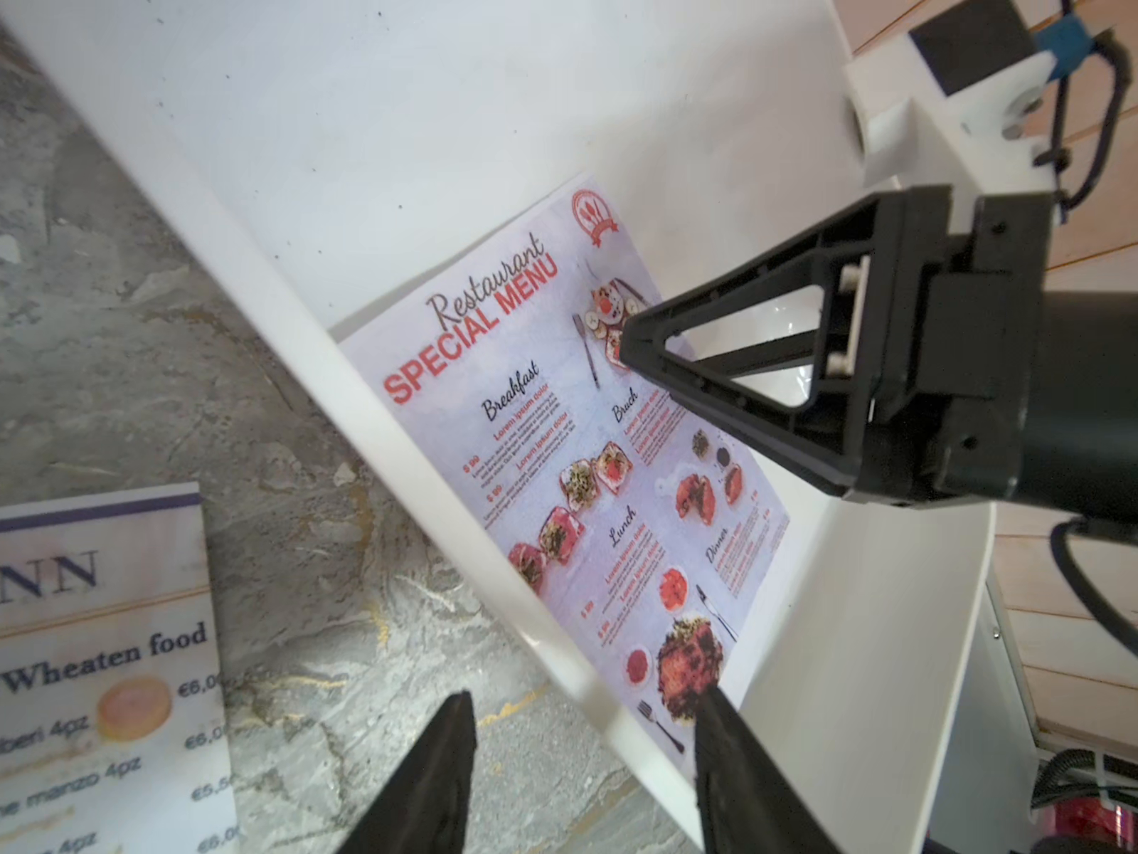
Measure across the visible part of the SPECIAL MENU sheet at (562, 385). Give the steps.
Actual size ≈ 19.8 cm
Edges: (462, 259), (745, 616)
Apparent size = sqrt((745 - 462)^2 + (616 - 259)^2) = 456 px
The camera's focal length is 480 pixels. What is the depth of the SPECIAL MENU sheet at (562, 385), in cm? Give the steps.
Depth = focal length * actual size / apparent size = 480 * 19.8 / 456 = 20.8 cm
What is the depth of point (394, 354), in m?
0.15
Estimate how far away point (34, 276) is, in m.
0.11
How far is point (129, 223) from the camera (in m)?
0.12
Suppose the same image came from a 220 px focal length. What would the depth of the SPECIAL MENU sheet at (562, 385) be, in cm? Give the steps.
Depth = focal length * actual size / apparent size = 220 * 19.8 / 456 = 9.6 cm
